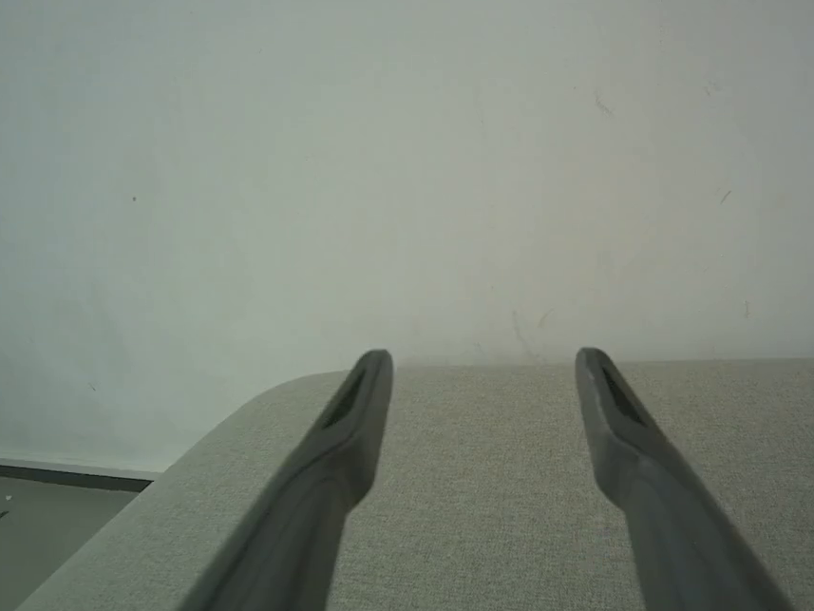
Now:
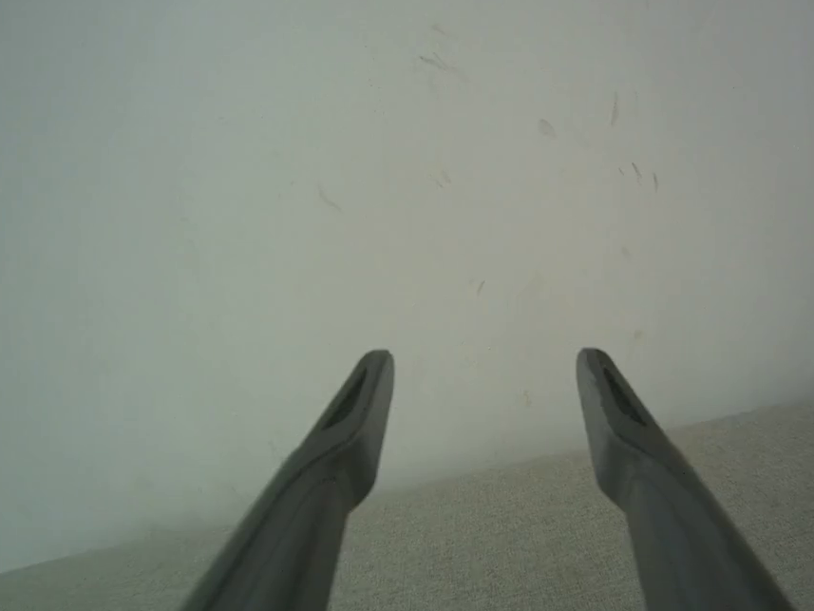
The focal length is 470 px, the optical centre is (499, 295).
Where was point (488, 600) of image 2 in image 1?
[740, 431]
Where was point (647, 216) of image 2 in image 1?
out of view
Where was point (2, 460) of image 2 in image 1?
[328, 292]
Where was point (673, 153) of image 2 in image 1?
out of view
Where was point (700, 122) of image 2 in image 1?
out of view
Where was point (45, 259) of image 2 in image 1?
[378, 143]
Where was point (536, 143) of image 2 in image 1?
out of view
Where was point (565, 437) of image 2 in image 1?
[778, 350]
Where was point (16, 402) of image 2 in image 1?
[344, 251]
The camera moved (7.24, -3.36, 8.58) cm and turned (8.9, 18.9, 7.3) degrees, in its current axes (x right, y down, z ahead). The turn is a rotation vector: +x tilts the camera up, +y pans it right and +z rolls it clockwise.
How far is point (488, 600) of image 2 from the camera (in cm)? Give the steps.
In image 1: (740, 431)
Lens distortion: small
Without the rotation = (740, 431) rotated by (-8.9, -18.9, -7.3) degrees = (593, 474)
Parallax in y = 474 − 600 = -126 px
Pixels from centre = 474 − 295 = 179 px
Depth = (focal length × move down − pixels from centre × move ahead) / parallax = (470 × (-3.36) − 179 × 8.58) / (-126) = (-1579.2 − 1535.82) / (-126) = -3115.02 / (-126) = 24.7 cm
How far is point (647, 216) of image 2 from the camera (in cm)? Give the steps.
In image 1: out of view, so can't triangulate
Depth ≈ 45.3 cm
